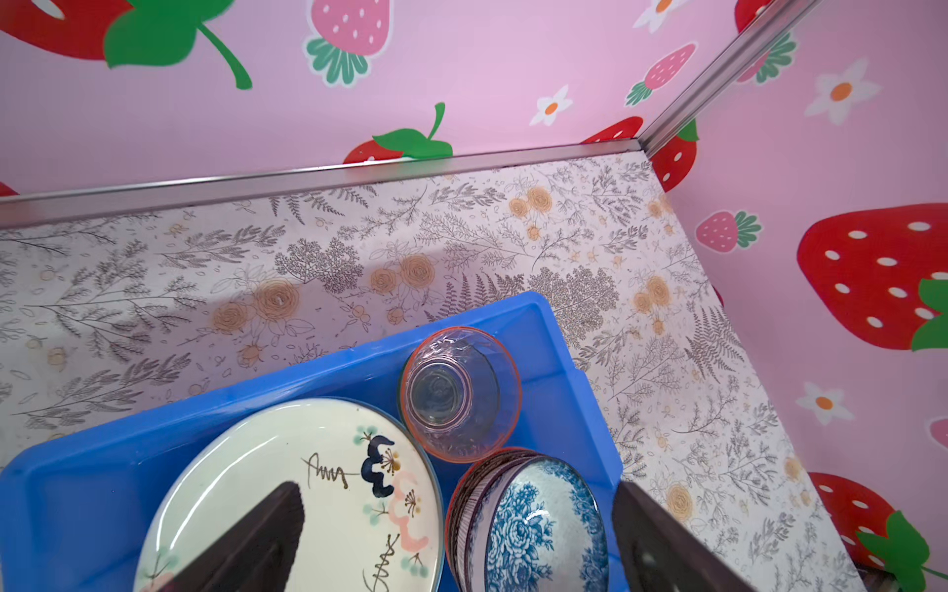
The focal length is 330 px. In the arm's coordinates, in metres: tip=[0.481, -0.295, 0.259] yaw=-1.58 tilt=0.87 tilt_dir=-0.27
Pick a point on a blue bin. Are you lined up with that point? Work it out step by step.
Blue bin: pixel (84, 488)
Spot straight below the gripper: (385, 465)
Offset right in the picture ≈ -0.184 m
Offset up in the picture ≈ -0.008 m
Picture right, in the arm's axes = (cos(yaw), sin(yaw)) = (cos(-1.58), sin(-1.58)) = (-0.009, -1.000)
Picture up, in the arm's axes = (-sin(yaw), cos(yaw)) = (1.000, -0.009)
Move = offset right × picture right + offset up × picture up = -0.184 × (-0.009, -1.000) + (-0.008) × (1.000, -0.009) = (-0.006, 0.184) m
New position = tip + move = (0.481, -0.295) + (-0.006, 0.184) = (0.475, -0.111) m
Length of the move = √((-0.006)² + 0.184²) = 0.184 m
Lined up (within 0.02 m)? 0.184 ≥ 0.02, so no
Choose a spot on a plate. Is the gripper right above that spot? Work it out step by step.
Plate: pixel (327, 445)
Spot straight below the gripper: (385, 465)
Offset right in the picture ≈ -0.047 m
Offset up in the picture ≈ 0.015 m
Picture right, in the arm's axes = (cos(yaw), sin(yaw)) = (cos(-1.58), sin(-1.58)) = (-0.009, -1.000)
Picture up, in the arm's axes = (-sin(yaw), cos(yaw)) = (1.000, -0.009)
Move = offset right × picture right + offset up × picture up = -0.047 × (-0.009, -1.000) + 0.015 × (1.000, -0.009) = (0.015, 0.047) m
New position = tip + move = (0.481, -0.295) + (0.015, 0.047) = (0.496, -0.248) m
Length of the move = √(0.015² + 0.047²) = 0.049 m
Lined up (within 0.02 m)? 0.049 ≥ 0.02, so no
